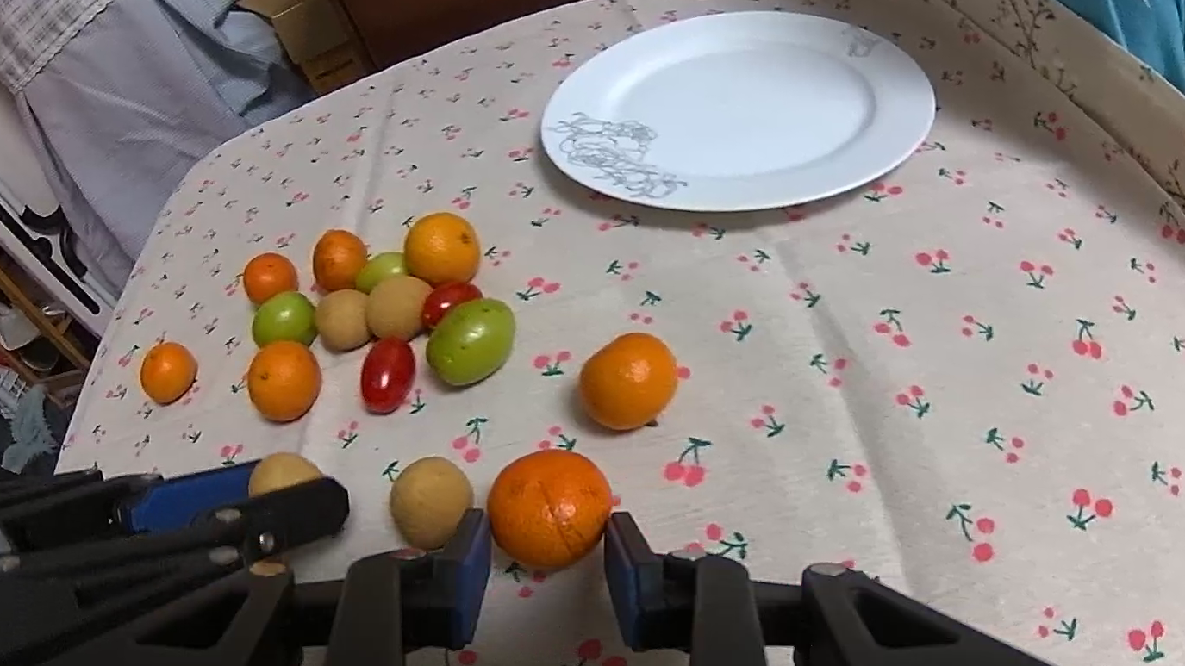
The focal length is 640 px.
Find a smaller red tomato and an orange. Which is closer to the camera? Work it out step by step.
Smaller red tomato: at (449, 295), depth: about 25.3 cm
Orange: at (550, 501), depth: about 14.4 cm
Comparison: 14.4 < 25.3
Closer to the camera: orange
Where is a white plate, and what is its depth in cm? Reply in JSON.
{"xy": [722, 112], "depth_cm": 30.0}
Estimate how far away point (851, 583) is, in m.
0.08
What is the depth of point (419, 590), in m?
0.10
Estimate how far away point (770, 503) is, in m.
0.17
